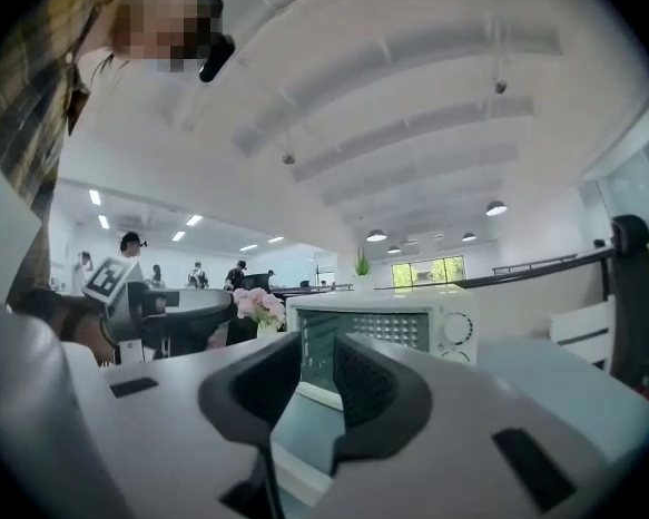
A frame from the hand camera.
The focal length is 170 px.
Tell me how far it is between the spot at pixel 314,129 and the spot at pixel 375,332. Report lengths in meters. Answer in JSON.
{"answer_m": 3.20}

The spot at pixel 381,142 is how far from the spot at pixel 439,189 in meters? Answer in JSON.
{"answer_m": 2.11}

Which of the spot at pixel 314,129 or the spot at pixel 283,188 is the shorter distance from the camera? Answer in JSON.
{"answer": "spot at pixel 314,129"}

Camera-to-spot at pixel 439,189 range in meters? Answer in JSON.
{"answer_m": 3.65}

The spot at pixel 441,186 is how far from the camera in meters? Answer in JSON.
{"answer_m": 3.54}

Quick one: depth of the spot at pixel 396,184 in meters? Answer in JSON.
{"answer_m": 3.76}

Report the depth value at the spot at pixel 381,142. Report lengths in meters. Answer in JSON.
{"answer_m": 2.77}

